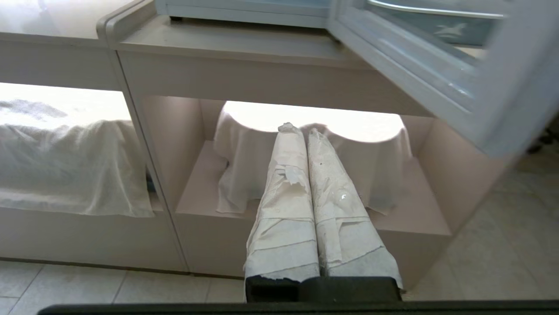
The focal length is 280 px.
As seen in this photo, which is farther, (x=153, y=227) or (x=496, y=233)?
(x=496, y=233)

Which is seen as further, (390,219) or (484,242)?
(484,242)

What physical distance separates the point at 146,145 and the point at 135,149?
0.17 m

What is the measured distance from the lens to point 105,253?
102.5cm

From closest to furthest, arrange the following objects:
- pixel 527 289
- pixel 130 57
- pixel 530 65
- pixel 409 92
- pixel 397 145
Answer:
pixel 530 65 → pixel 409 92 → pixel 130 57 → pixel 397 145 → pixel 527 289

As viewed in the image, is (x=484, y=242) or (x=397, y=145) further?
(x=484, y=242)

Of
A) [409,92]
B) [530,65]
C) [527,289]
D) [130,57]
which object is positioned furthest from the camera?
[527,289]

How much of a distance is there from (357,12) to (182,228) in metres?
0.76

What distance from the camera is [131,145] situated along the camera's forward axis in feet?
2.63

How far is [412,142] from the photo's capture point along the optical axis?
3.503 feet

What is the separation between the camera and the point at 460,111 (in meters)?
0.28

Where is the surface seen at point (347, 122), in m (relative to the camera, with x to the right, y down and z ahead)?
(0.179, -0.096, 0.766)

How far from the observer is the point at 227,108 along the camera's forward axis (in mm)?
803

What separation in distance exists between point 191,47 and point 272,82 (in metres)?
0.16

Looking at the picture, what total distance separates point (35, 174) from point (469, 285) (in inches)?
63.76

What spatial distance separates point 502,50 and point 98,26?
1.886 ft

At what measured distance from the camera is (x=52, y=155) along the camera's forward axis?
0.82 m

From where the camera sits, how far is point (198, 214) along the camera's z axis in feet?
2.75

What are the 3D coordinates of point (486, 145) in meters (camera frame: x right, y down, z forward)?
(0.196, -0.013, 0.269)

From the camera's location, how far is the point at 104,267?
1.11 meters

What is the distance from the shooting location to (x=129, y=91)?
1.882ft

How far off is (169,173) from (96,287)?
647 millimetres

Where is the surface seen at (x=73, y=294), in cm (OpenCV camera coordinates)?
(-76.8, 50.0, 103.1)
